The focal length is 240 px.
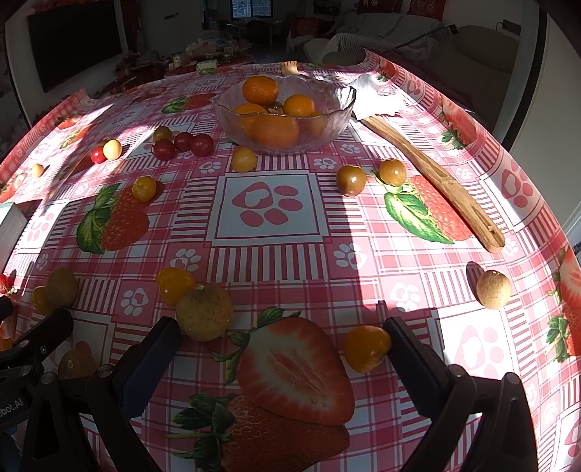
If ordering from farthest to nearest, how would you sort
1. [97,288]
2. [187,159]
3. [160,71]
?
[160,71]
[187,159]
[97,288]

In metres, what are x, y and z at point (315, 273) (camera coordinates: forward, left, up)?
(0.129, -0.013, -0.020)

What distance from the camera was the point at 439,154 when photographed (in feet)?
0.725

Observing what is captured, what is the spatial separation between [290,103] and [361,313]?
0.200 meters

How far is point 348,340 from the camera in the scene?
3.76 inches

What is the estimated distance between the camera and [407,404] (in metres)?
0.084

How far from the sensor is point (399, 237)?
0.147m

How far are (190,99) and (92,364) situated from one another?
1.235ft

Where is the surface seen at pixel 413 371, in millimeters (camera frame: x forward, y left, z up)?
(72, -48, -51)

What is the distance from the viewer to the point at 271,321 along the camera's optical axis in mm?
111

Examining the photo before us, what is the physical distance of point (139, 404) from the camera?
55 mm

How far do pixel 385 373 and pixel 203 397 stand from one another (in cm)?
8.7

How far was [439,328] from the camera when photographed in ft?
0.356

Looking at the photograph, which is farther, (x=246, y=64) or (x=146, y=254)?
(x=246, y=64)

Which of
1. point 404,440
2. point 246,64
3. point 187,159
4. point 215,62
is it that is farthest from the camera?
point 246,64

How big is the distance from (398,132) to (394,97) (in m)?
0.058

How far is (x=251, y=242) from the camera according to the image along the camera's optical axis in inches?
5.57

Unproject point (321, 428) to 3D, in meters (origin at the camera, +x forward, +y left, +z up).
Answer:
(0.079, -0.015, -0.083)

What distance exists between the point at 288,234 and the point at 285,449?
117mm

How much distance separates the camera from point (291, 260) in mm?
134

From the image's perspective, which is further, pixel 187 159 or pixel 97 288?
pixel 187 159

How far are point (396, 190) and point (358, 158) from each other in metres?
0.049
